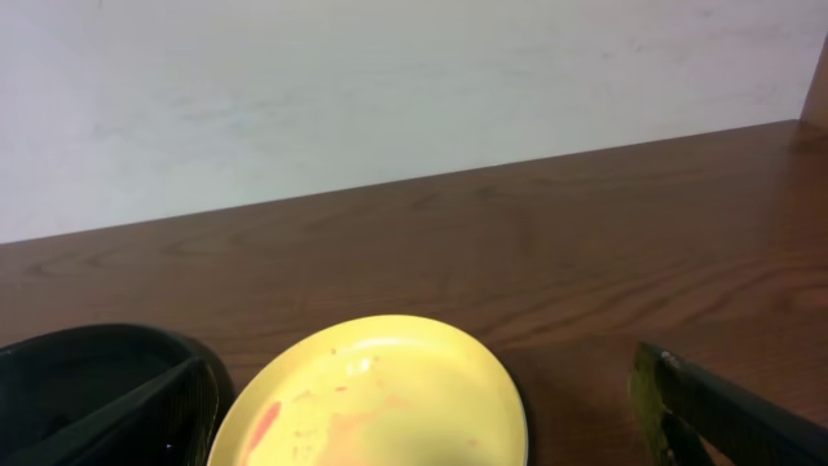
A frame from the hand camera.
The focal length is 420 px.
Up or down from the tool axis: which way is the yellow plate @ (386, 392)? down
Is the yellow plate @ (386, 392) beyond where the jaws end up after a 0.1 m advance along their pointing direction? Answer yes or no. yes
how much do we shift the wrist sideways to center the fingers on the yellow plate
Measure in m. 0.018 m to the left
